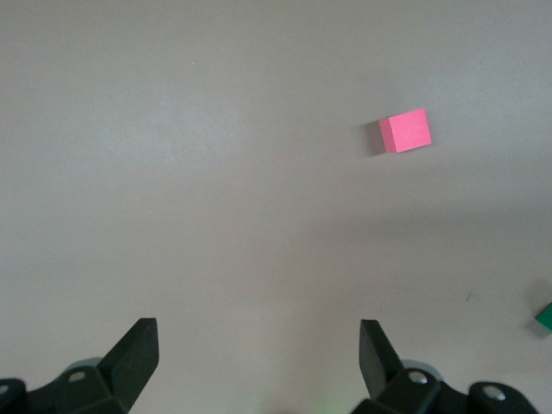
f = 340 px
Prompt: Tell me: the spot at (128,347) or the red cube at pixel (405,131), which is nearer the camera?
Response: the spot at (128,347)

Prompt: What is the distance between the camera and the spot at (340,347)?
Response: about 690 millimeters

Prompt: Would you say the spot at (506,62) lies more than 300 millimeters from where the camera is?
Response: yes

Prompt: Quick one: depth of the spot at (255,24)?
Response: about 590 millimeters

